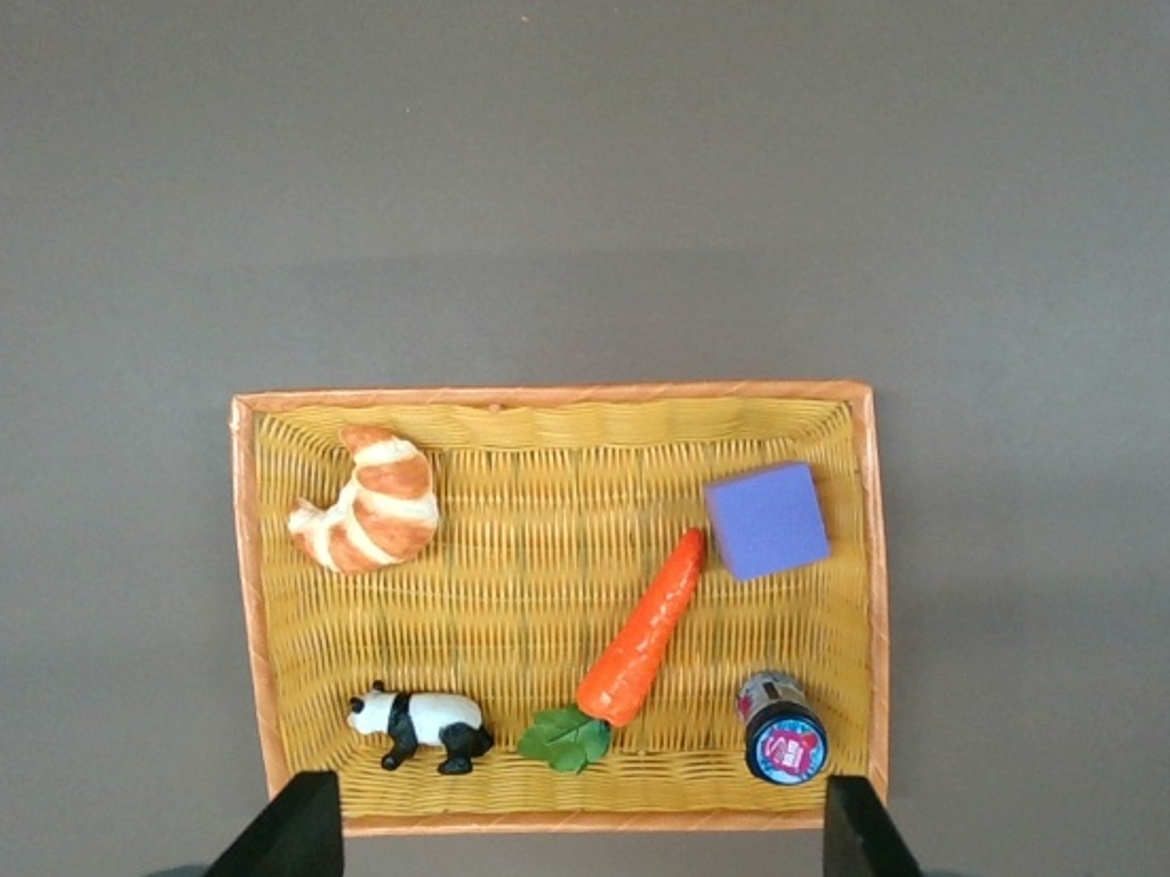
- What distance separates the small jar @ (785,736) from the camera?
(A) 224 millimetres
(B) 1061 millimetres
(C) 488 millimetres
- C
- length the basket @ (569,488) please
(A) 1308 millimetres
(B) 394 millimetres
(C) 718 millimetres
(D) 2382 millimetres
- B
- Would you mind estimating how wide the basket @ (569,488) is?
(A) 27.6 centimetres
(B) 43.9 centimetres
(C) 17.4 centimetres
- A
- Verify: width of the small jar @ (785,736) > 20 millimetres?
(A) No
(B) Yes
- B
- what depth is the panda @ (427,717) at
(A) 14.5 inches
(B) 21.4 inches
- B
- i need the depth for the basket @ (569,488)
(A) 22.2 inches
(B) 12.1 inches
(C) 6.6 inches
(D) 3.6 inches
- A
